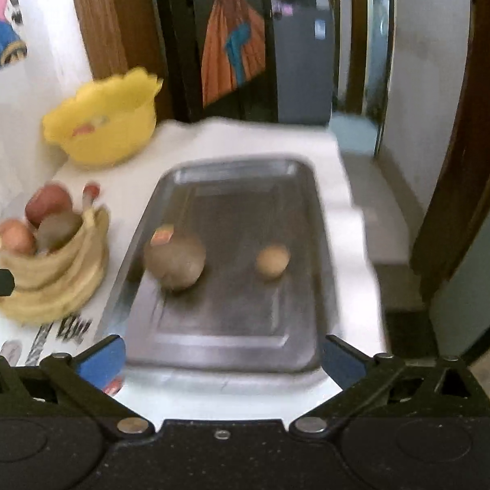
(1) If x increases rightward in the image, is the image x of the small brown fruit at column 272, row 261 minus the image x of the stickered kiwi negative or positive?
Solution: positive
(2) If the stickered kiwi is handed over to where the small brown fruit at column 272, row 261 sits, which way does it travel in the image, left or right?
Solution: right
